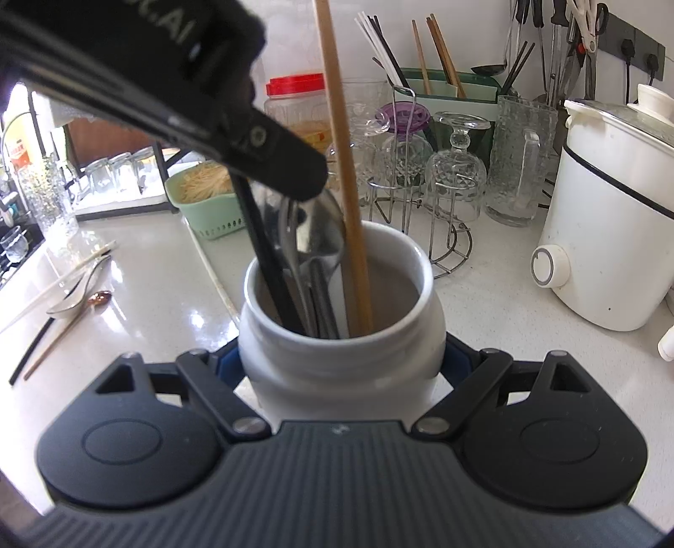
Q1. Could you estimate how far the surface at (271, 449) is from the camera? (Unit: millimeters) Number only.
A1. 48

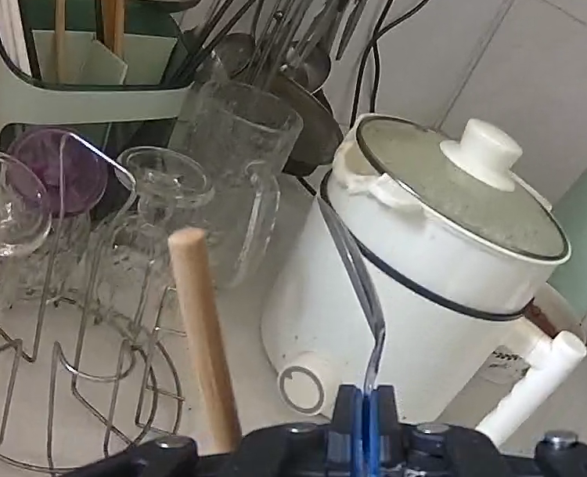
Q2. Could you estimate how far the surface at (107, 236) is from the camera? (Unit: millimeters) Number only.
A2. 339

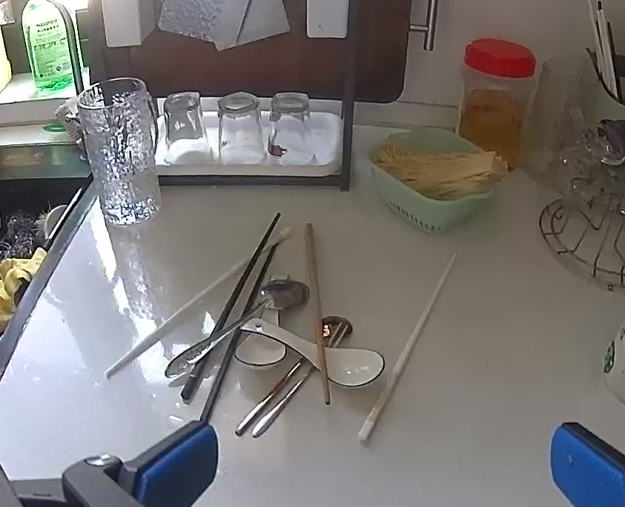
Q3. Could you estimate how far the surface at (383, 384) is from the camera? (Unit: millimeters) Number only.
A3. 467

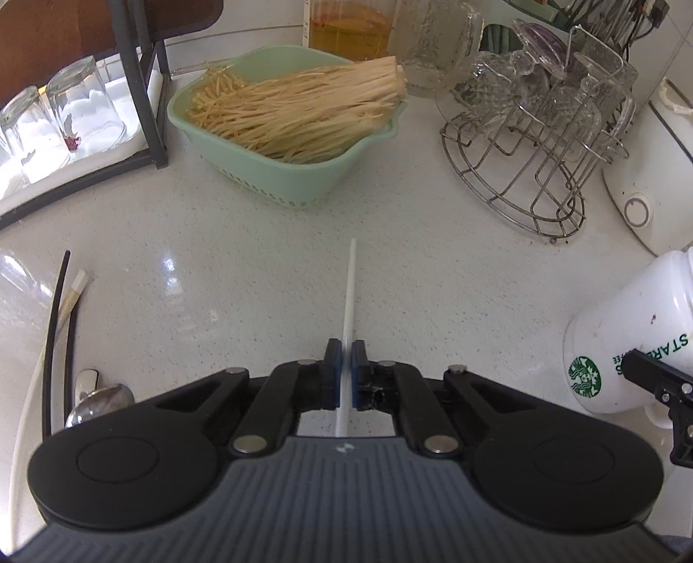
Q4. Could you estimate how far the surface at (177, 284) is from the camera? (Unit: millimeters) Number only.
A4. 180

